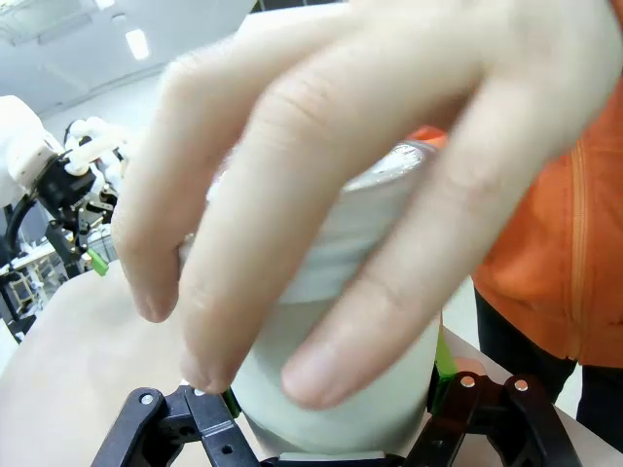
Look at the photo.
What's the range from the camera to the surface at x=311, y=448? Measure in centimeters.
Roughly 9.4 centimeters from the viewpoint.
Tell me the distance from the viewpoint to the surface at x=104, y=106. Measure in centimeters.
Somewhere near 519.0 centimeters.
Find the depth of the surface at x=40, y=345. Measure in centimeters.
45.9 centimeters.
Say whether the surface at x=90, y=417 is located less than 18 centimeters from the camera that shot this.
No.
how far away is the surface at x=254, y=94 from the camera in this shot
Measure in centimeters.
I'd say 6.7 centimeters.
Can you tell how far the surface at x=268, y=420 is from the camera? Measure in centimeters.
The depth is 9.4 centimeters.
